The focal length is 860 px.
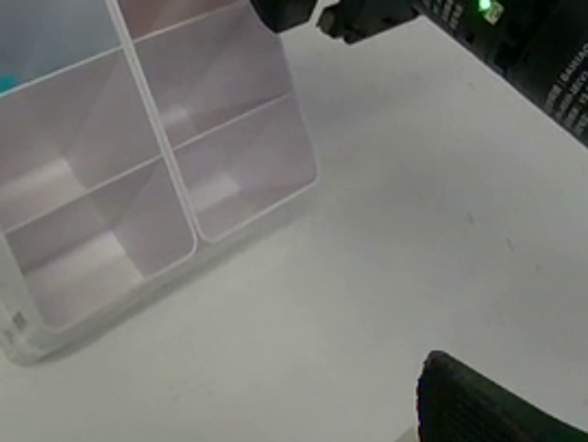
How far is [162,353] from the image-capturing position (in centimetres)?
47.4

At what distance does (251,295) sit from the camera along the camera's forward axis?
1.701 feet

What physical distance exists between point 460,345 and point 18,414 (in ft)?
0.987

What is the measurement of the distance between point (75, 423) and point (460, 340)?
273 mm

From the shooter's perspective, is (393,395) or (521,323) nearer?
(393,395)

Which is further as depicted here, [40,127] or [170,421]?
[170,421]

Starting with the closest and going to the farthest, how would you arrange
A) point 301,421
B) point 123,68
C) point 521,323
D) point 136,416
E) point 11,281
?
point 11,281 → point 123,68 → point 136,416 → point 301,421 → point 521,323

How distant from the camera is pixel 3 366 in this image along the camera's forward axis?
0.426m

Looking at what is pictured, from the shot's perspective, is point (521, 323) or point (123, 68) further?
point (521, 323)

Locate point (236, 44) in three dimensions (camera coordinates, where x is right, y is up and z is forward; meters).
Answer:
(-0.034, 0.100, 0.490)

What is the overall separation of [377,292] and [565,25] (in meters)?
0.310

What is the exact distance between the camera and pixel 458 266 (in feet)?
2.006

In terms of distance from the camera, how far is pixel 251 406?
1.604 feet

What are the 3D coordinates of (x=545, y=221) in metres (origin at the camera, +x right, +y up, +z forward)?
(0.190, -0.001, 0.674)

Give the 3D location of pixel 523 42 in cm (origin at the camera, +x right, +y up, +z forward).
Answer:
(7.3, 5.7, 28.7)

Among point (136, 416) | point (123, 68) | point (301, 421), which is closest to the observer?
point (123, 68)

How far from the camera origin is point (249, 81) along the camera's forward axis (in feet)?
1.625

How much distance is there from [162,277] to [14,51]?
142mm

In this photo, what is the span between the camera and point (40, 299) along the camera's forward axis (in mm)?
447

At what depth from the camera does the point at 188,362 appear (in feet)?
1.573

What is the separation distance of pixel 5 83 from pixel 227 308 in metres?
0.182

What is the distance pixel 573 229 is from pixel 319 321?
257 mm

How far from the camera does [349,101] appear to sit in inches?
24.51
